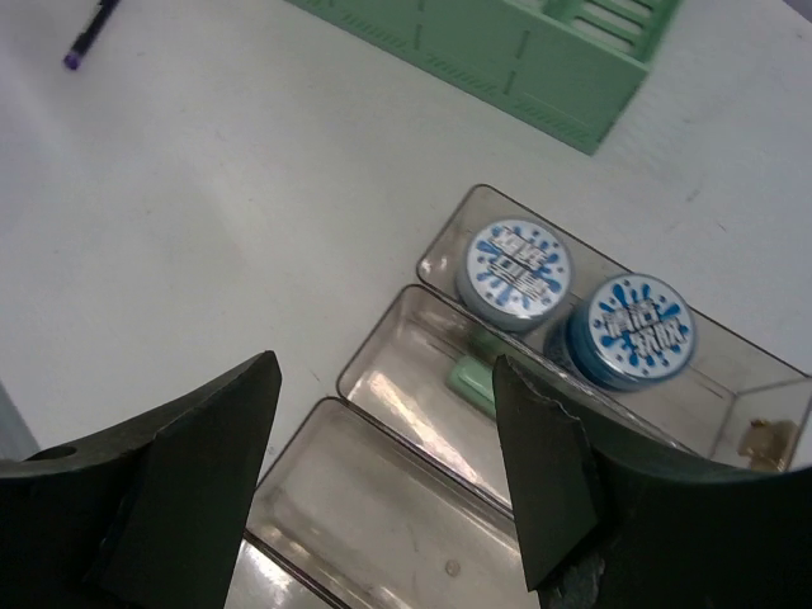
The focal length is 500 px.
**What's the spacing between the jaw tips and the purple-tipped pen @ <90, 33>? [centimetres] Leave out the unit.**
41.8

**The tray @ <368, 509>, left of the hand or right of it?**
left

**In a straight line, how far is the green eraser @ <466, 381> from the fingertips? [centimetres] Leave out the unit.**
16.8

**What advance is still needed to bring the fingertips level with the tray @ <368, 509>? [centimetres] Leave out the unit.**
1.5

